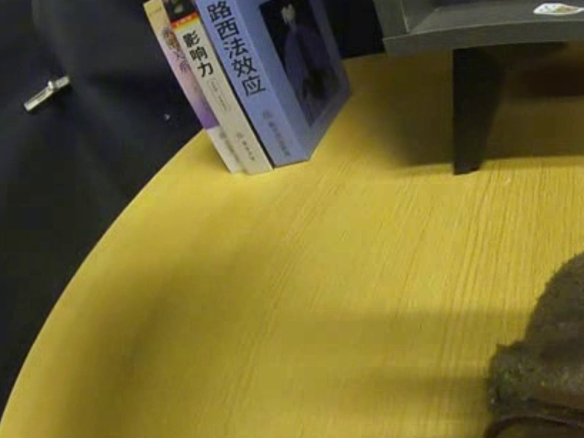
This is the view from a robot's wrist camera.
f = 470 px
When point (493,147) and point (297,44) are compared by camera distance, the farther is point (297,44).
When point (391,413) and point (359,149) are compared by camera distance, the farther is point (359,149).
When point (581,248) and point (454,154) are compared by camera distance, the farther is point (454,154).
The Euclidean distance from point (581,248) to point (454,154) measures 12.8 cm.
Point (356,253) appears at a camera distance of 29.6 cm.
